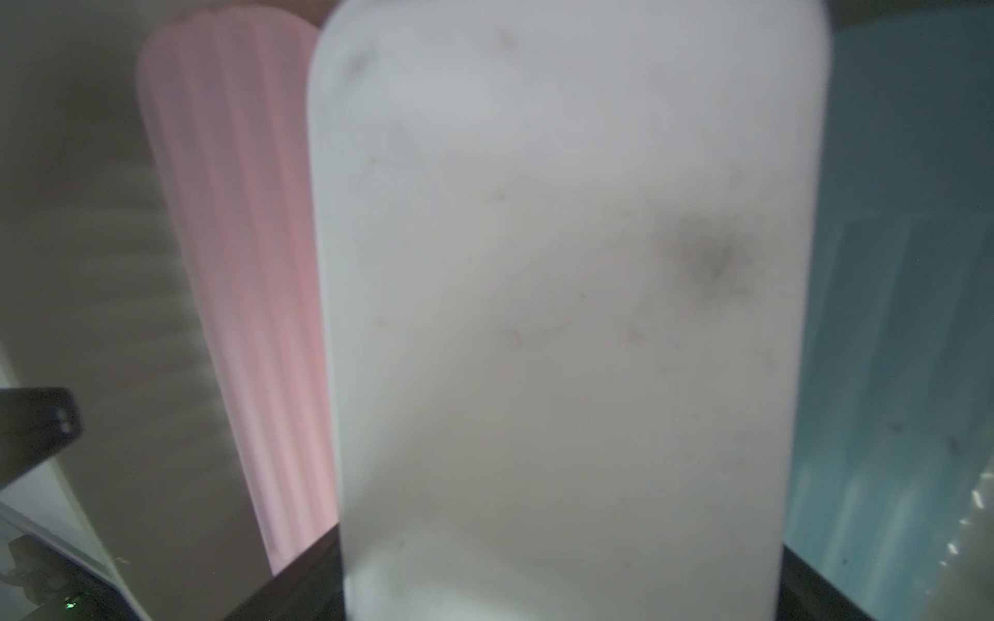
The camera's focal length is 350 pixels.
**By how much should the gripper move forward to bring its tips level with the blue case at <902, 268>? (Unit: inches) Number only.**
0.7

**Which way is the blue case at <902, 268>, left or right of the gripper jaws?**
right

